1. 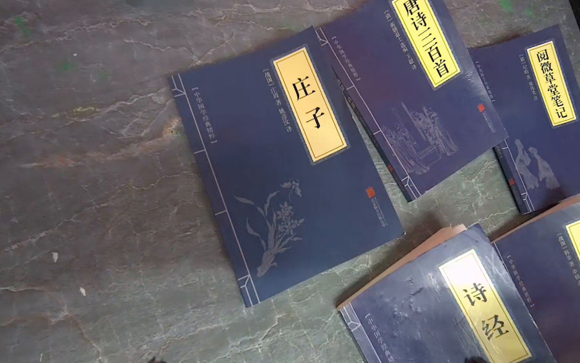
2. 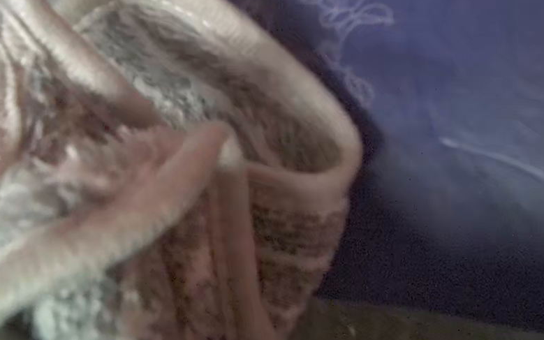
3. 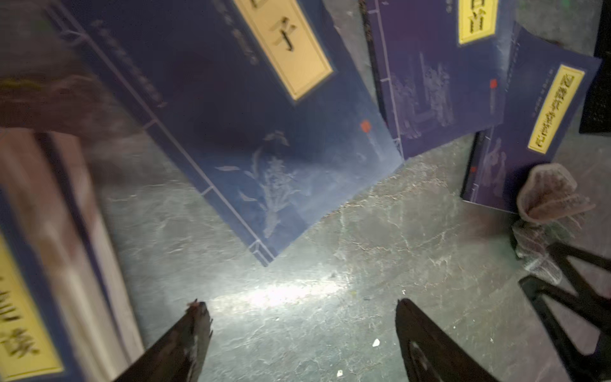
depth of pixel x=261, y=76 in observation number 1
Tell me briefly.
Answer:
266mm or so.
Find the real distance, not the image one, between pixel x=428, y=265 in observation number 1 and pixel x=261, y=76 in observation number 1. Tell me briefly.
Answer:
Estimated: 210mm.
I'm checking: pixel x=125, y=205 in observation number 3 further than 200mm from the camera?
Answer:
no
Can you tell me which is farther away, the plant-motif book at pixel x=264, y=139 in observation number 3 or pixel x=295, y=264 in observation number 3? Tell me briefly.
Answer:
It would be pixel x=295, y=264 in observation number 3.
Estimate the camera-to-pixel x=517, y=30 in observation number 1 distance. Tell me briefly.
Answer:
Estimated at 380mm.
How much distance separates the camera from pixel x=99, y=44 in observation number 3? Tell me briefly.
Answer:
It's roughly 119mm from the lens.
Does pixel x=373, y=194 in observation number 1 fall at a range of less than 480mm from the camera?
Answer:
yes
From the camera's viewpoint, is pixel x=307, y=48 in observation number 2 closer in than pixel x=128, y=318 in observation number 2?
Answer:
no
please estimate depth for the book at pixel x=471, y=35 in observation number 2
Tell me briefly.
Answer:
I'd say 102mm.
